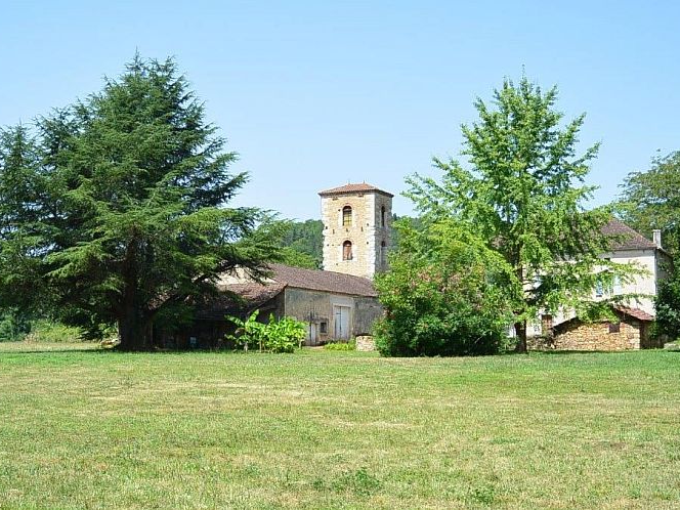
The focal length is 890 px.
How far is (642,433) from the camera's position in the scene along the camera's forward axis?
1147cm

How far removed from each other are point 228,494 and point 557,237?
29758mm

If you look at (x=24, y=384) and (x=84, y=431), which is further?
(x=24, y=384)

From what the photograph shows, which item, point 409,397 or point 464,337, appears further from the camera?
point 464,337

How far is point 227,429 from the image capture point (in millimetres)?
12108

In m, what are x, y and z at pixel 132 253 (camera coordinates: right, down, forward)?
(-9.11, -0.07, 39.11)

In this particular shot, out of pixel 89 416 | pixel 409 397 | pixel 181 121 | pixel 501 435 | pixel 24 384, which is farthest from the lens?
pixel 181 121

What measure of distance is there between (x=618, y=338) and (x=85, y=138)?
2631 cm

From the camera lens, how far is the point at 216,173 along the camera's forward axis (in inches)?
1690

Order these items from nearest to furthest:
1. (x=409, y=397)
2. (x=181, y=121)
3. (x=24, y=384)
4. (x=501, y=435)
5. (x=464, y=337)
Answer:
(x=501, y=435)
(x=409, y=397)
(x=24, y=384)
(x=464, y=337)
(x=181, y=121)

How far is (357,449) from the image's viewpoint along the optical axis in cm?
1052

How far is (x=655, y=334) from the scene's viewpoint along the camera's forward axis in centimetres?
3883

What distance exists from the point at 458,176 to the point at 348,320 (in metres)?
21.8

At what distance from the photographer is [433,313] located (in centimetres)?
3447

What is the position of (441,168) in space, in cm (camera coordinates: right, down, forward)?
(425, -361, 3716)

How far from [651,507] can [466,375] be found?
14.4m

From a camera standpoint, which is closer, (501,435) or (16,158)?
(501,435)

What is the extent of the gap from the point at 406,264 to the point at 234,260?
9656mm

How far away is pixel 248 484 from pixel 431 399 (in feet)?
26.1

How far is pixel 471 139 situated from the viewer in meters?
36.3

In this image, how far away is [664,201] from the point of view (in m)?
65.5

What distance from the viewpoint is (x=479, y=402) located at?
1549 centimetres

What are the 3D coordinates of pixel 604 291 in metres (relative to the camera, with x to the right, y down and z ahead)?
(10.98, 1.51, 36.92)
